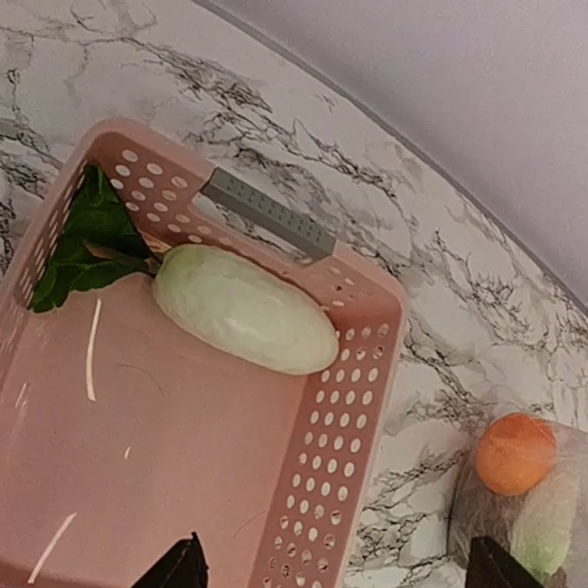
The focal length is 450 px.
Question: From the camera's view, which of right or left makes the statement 'the leafy green food at pixel [102, 247] lies to the ___ of the white oblong food at pixel [218, 294]' true?
Answer: left

Question: Which way, right or left in the camera view, would the leafy green food at pixel [102, 247] need to slide to close the horizontal gap with the white oblong food at pixel [218, 294]?
Answer: right

